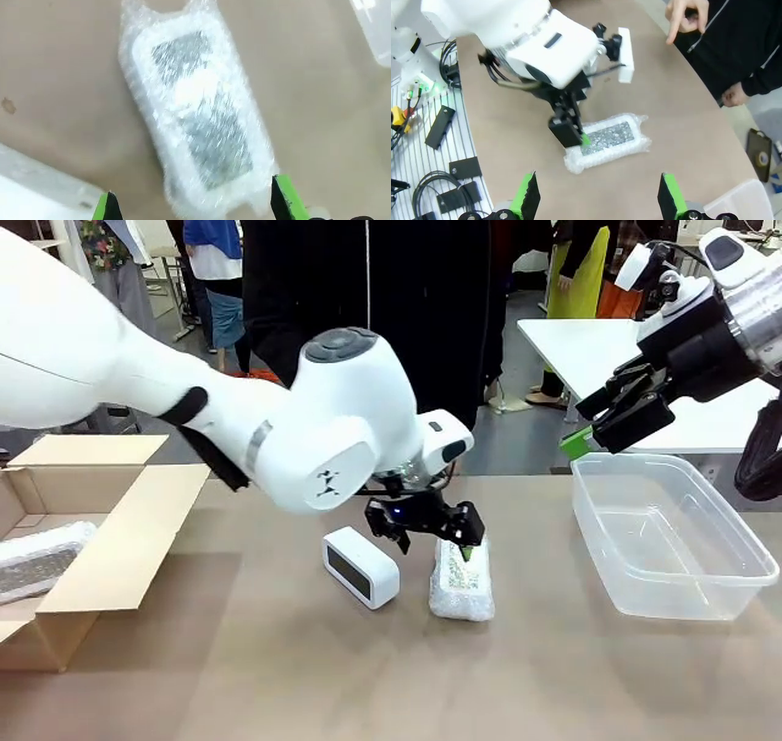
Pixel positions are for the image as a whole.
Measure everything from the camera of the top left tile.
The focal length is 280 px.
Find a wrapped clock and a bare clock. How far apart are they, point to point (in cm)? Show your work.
Wrapped clock: at (195, 125), depth: about 19.1 cm
Bare clock: at (10, 192), depth: about 15.4 cm
Difference across the image: about 12.8 cm
Depth difference = 19.1 - 15.4 = 3.7 cm
Total distance = sqrt(difference across the image^2 + depth difference^2) = sqrt(12.8^2 + 3.7^2) = 13.3 cm
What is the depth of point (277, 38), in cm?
25.7
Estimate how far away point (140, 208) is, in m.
0.238
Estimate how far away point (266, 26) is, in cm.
25.5
